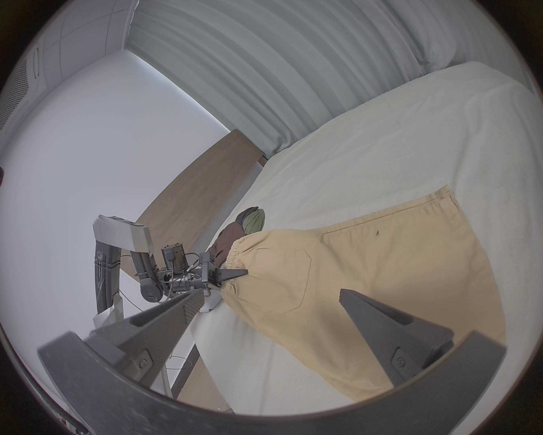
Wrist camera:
**So how far is pixel column 235, row 122 from pixel column 301, row 151 in centimeters? Roughly is fine. Use a full sentence.**
Pixel column 235, row 122 and pixel column 301, row 151 are 78 centimeters apart.

**So how far is pixel column 342, row 161 from pixel column 177, row 276 in centimeters? Roughly is fine. Use a full sentence.**
Pixel column 342, row 161 and pixel column 177, row 276 are 60 centimeters apart.

**So how far is pixel column 183, row 228 from pixel column 240, row 177 in centimeters? Roughly is fine. Use a full sentence.**
Pixel column 183, row 228 and pixel column 240, row 177 are 63 centimeters apart.

